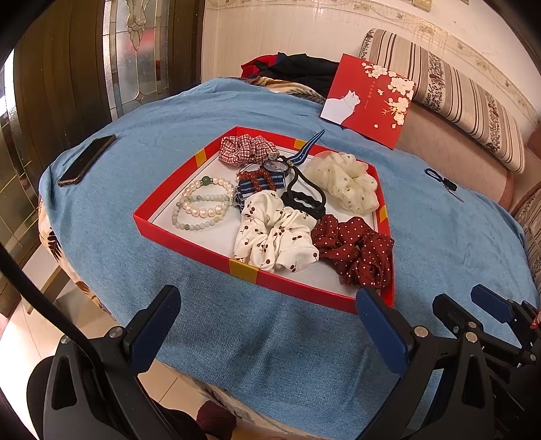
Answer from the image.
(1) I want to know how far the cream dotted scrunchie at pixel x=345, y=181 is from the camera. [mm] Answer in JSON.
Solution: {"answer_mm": 250}
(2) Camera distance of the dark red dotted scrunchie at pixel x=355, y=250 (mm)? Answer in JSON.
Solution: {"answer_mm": 181}
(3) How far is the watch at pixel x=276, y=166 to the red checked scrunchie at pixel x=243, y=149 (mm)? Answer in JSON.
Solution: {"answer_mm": 52}
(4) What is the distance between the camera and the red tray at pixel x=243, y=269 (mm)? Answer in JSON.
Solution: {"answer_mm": 168}
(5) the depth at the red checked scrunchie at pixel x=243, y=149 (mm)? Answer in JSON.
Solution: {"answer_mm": 271}
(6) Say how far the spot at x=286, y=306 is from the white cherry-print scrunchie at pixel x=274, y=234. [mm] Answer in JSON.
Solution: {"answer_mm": 64}
